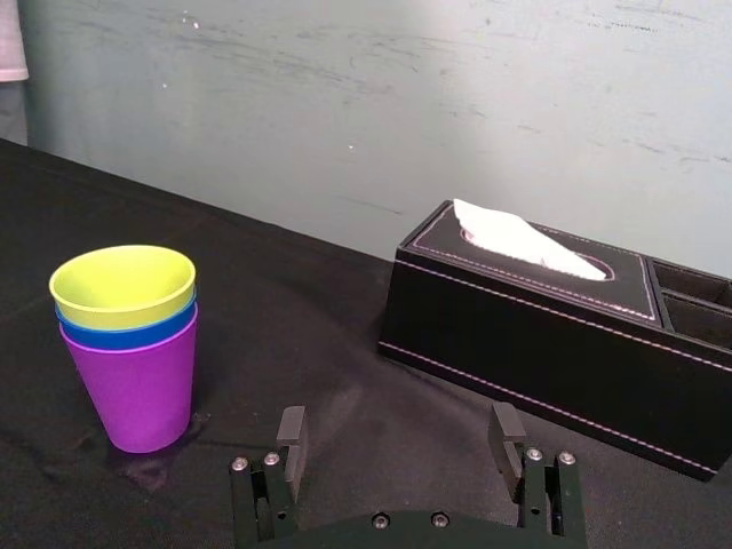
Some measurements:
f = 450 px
- Measure the point at (563,162) to the point at (650,97), straight line. Measure in m.
- ~0.121 m
- From the camera's point of view, which is nearer: the point at (136,255) or the point at (332,92)?
- the point at (136,255)
- Which is farther out, the point at (327,412) or the point at (327,26)?
- the point at (327,26)
- Under 1.2 m from the camera, the point at (563,162)? (yes/no)
- yes
- need distance the point at (691,176) to the point at (136,255)
Measure in m.
- ~0.629 m
- I want to know how far the point at (327,26) is from the point at (332,92). Measure in m.
- ~0.092 m
- What's the distance from my viewpoint to the point at (650,97) (m)?
- ~0.546 m
- please estimate depth for the point at (691,176)
Measure in m.
- ~0.560 m
